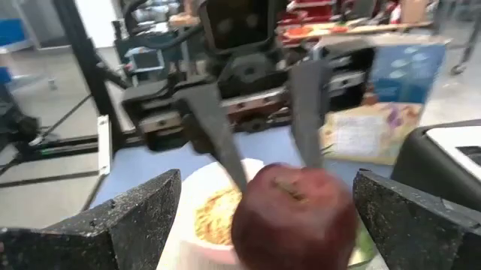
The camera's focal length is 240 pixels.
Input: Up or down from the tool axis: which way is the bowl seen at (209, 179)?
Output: down
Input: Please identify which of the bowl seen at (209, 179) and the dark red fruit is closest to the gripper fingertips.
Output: dark red fruit
